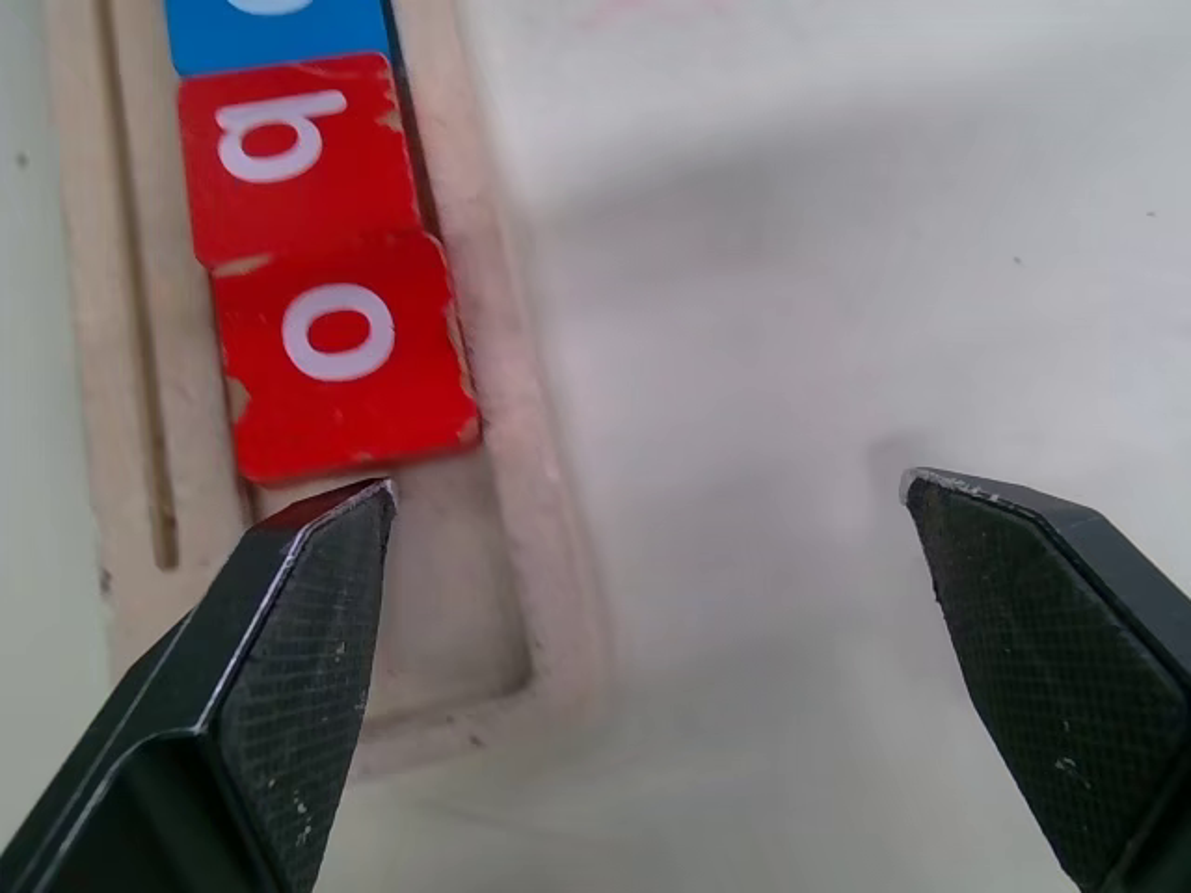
**In this image, is the red block at (294, 149) narrower than 14 mm?**
No.

